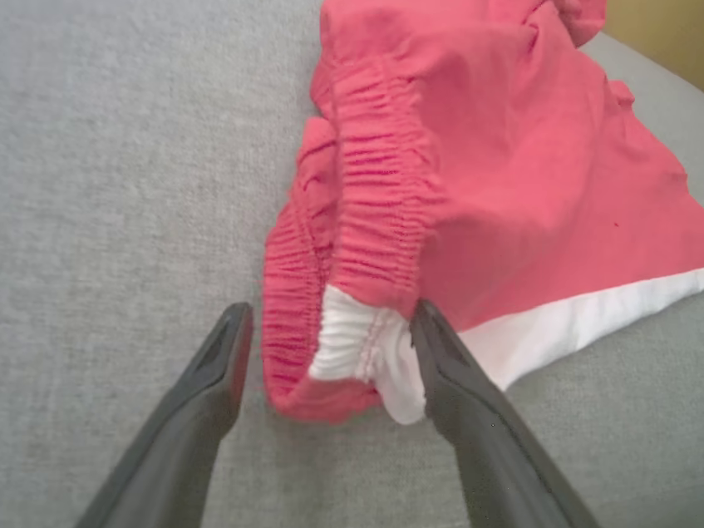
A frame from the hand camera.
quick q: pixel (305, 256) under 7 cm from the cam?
no
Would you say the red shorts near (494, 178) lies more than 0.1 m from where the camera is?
yes
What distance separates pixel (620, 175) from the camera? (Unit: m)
0.246 m
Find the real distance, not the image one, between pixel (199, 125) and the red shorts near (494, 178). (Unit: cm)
10.7 cm
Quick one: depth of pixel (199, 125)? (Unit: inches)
5.7 in
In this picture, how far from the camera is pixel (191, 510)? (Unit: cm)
6.3 cm
